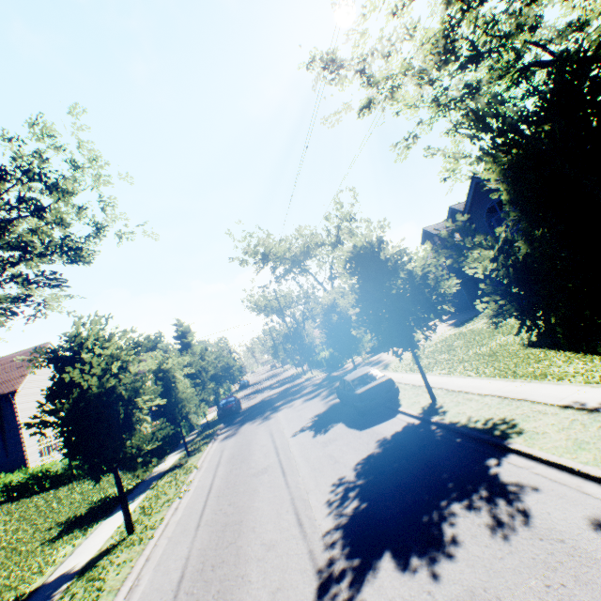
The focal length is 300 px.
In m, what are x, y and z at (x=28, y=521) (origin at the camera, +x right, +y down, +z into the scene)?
(-12.80, 10.41, 14.15)

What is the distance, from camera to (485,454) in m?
6.78

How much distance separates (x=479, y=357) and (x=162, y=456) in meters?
20.5

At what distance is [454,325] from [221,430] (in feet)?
67.1

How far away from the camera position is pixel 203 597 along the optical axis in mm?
5602

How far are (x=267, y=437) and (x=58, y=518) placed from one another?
9.70 metres

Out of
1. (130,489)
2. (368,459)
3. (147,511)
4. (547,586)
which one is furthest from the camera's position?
(130,489)

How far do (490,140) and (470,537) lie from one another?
6666 millimetres

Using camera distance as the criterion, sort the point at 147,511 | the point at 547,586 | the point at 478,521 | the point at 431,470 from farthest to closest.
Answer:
1. the point at 147,511
2. the point at 431,470
3. the point at 478,521
4. the point at 547,586

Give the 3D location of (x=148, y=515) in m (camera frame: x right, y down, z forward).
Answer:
(-5.24, 7.42, 10.39)

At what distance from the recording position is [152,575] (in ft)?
22.9

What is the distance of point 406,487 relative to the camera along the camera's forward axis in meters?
6.62

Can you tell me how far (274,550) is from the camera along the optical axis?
6.17 m

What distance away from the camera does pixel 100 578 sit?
741cm

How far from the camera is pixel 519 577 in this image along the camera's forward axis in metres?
3.82

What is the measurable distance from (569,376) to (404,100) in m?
13.0

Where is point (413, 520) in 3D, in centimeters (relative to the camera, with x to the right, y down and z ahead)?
(208, 405, 552)

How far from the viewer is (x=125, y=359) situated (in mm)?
10281

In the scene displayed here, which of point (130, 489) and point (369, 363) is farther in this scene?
point (369, 363)

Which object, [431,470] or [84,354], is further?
[84,354]

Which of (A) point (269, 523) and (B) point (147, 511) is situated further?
(B) point (147, 511)

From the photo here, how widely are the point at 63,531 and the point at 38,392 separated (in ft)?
65.7

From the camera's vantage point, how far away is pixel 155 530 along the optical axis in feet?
29.8
